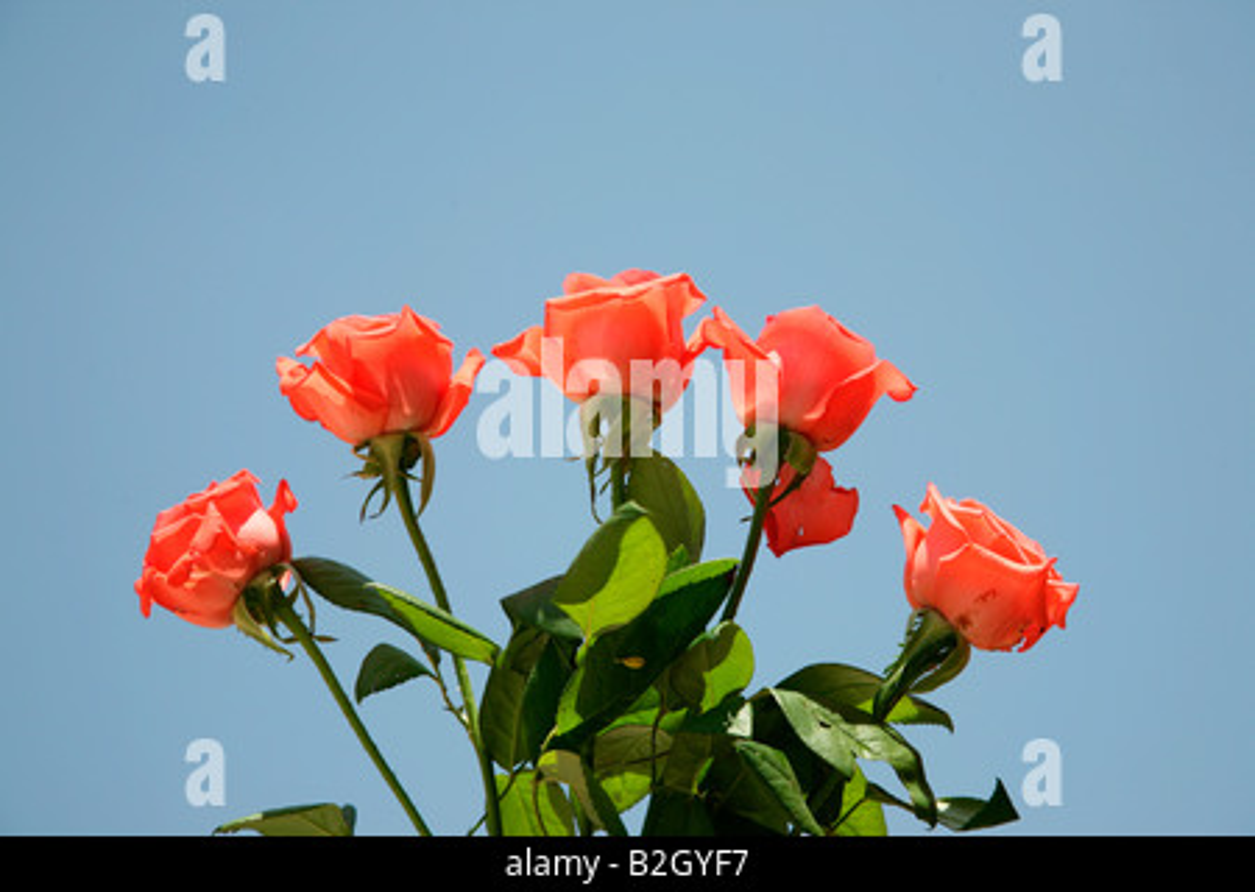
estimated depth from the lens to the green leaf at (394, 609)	82.1 centimeters
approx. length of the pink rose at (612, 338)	7.7 centimeters
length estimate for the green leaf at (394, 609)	7.6 centimeters
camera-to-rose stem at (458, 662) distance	86.8 centimeters
